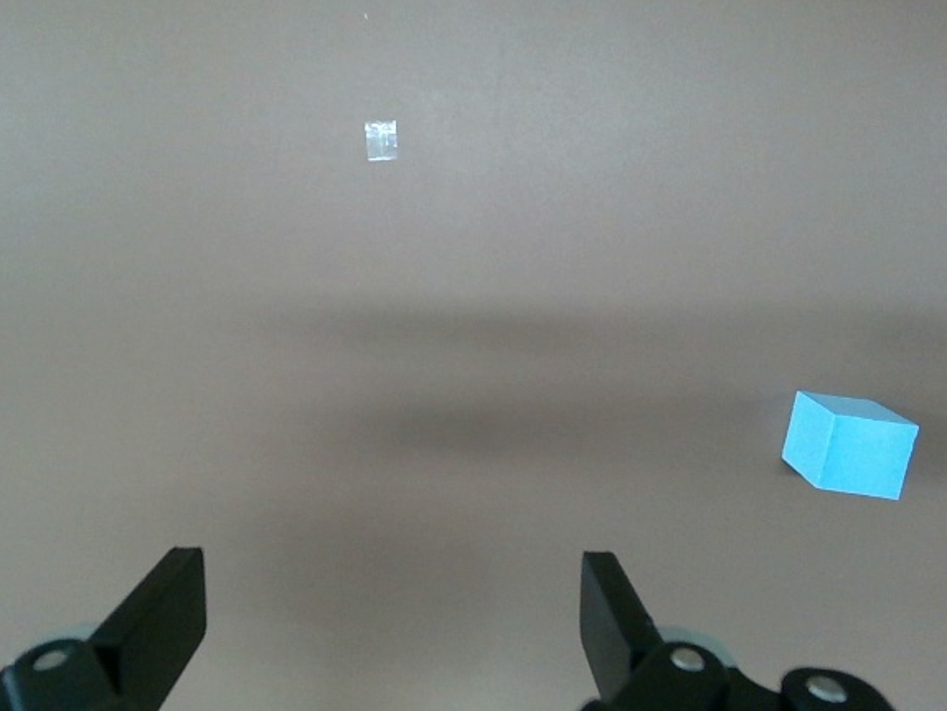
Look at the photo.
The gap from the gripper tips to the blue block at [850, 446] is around forty-five centimetres.
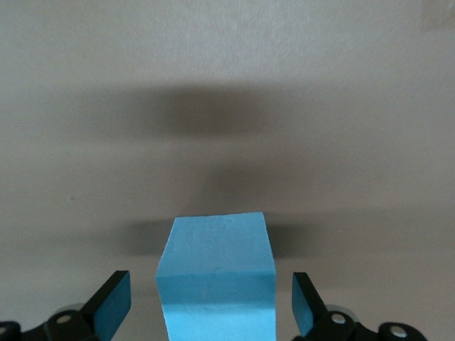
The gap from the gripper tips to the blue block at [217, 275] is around four centimetres.
